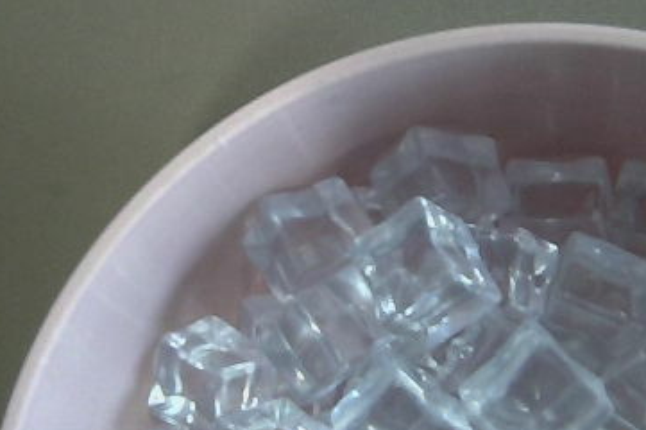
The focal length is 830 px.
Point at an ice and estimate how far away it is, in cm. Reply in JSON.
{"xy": [446, 167], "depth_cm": 19.8}
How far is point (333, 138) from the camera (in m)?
0.180
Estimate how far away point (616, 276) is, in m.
0.188
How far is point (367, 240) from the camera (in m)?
0.188
